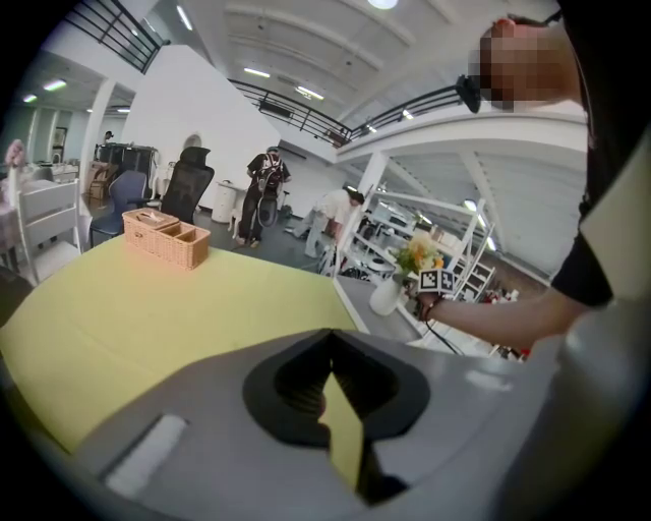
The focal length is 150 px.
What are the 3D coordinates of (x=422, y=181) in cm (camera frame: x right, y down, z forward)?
(256.7, -200.2, 354.2)

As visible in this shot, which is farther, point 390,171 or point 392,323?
point 390,171

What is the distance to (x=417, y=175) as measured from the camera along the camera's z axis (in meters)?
3.364

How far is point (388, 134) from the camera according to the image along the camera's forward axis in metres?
2.254

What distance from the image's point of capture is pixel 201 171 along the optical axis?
0.955 metres

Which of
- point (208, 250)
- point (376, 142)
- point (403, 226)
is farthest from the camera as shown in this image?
point (376, 142)

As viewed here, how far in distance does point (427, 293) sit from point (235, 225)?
103.60 inches

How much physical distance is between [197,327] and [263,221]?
216.6 centimetres

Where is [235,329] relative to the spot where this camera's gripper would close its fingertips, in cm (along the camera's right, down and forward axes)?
(-21.9, 11.6, 19.0)

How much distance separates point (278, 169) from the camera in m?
1.968

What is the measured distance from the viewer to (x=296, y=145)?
3917 mm

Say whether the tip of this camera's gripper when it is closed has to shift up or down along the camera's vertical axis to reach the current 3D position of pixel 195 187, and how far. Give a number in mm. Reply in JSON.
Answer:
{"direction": "up", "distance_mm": 605}

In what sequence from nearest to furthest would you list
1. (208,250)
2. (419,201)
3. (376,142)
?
1. (208,250)
2. (419,201)
3. (376,142)

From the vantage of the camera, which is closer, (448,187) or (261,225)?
(261,225)

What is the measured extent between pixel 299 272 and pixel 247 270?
227mm

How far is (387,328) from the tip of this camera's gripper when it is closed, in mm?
491

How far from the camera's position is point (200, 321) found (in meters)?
0.270

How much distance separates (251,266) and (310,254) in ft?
8.050

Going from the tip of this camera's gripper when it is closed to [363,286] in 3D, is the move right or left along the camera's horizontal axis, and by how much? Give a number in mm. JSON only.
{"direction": "right", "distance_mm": 171}

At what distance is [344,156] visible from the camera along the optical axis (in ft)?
12.941

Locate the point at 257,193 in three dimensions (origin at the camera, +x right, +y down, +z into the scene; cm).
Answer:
(-101.4, -89.3, 202.3)

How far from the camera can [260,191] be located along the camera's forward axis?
2.014 m

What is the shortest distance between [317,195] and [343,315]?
585.2cm

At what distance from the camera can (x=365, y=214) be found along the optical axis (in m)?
2.715

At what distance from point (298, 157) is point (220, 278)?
18.732 ft

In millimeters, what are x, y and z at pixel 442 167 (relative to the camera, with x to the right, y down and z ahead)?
(2323, -1779, 2415)
